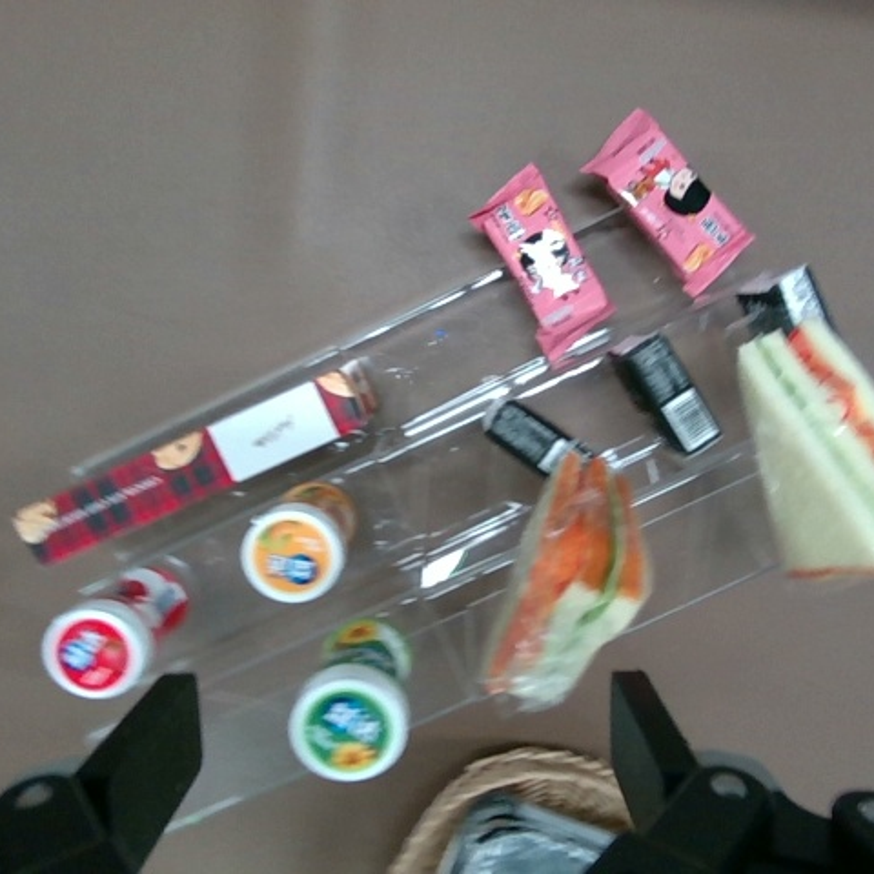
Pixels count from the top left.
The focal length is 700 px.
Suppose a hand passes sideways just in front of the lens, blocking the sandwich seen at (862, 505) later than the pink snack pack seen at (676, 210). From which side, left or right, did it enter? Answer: left
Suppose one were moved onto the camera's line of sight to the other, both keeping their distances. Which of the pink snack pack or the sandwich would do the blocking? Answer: the sandwich
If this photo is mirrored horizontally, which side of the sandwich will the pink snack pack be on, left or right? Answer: right
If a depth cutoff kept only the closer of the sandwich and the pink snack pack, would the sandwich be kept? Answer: yes
